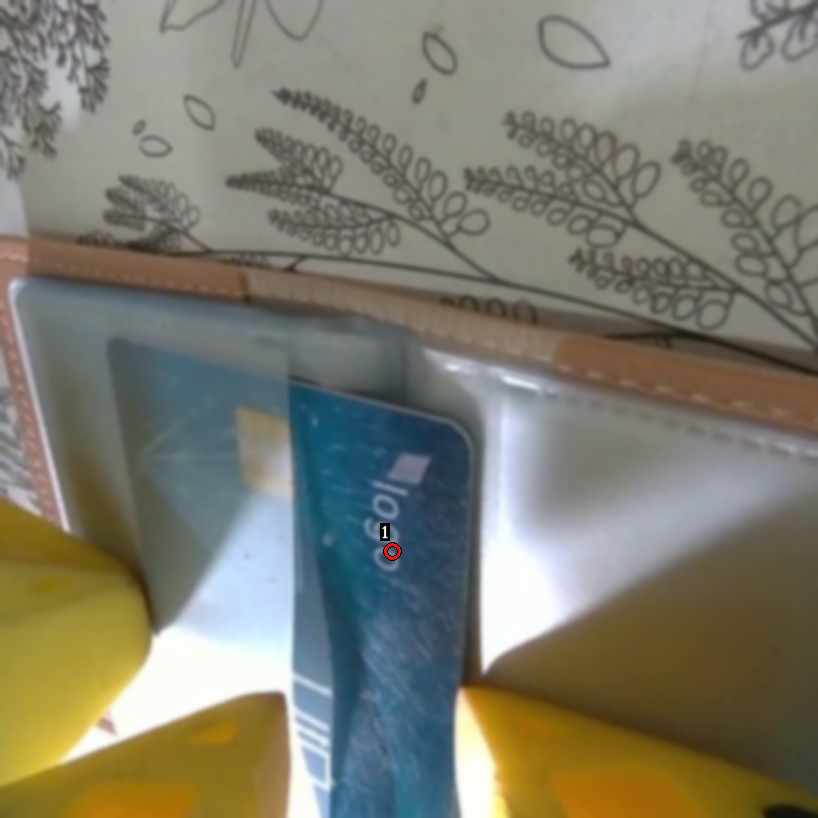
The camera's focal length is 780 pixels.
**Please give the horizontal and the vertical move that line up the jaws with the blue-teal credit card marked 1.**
0.2cm to the right / 2.0cm up

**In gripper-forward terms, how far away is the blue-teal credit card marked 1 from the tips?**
0.8cm

